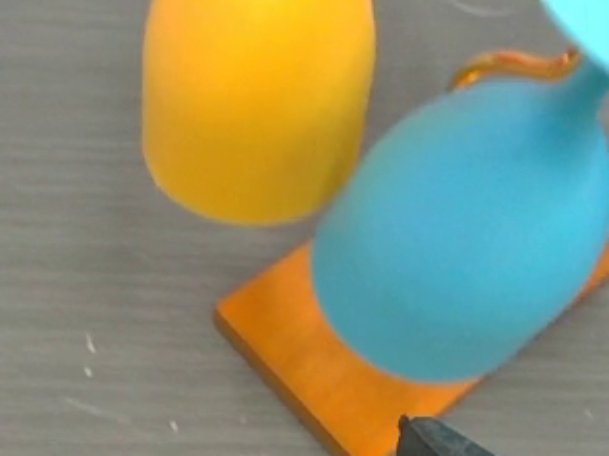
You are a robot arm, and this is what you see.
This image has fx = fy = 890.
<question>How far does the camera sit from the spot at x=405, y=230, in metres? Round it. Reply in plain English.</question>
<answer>About 0.26 m from the camera.</answer>
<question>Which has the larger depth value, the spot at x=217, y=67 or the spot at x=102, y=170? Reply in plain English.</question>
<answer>The spot at x=102, y=170, I'd say.</answer>
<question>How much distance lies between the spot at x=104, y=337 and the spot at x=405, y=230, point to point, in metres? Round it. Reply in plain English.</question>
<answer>Approximately 0.27 m.</answer>
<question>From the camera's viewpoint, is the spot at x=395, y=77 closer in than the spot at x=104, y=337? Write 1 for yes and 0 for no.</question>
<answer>0</answer>
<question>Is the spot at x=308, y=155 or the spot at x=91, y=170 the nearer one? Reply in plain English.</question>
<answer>The spot at x=308, y=155 is closest.</answer>
